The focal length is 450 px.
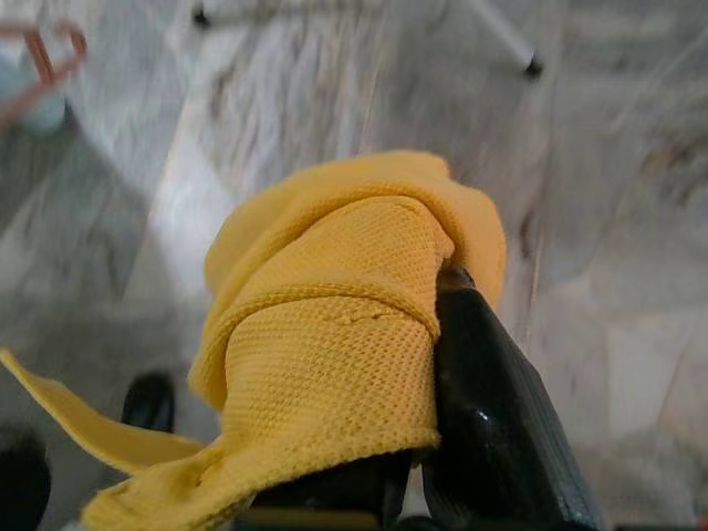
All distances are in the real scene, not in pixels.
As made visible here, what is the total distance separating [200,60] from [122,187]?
0.275m

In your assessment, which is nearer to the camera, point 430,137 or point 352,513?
point 352,513

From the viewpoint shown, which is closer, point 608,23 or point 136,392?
point 136,392

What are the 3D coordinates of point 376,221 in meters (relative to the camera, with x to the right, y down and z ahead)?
(0.004, -0.006, 0.071)

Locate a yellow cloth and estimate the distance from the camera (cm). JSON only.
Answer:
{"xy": [331, 343], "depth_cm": 5.6}

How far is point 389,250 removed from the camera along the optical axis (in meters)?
0.066

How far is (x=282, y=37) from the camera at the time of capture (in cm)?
82.7

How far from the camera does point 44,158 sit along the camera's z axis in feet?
2.552

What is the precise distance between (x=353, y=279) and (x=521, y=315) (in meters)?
0.723

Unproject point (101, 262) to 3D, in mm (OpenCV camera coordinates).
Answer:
(-420, 4, 736)

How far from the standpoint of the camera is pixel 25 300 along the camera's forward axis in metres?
0.724

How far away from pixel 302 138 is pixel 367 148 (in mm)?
117

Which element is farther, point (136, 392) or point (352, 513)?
point (136, 392)

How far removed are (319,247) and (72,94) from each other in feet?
3.083

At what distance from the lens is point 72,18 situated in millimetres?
833

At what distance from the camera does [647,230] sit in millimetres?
780

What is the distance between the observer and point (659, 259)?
2.525ft

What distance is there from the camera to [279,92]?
80.3 centimetres
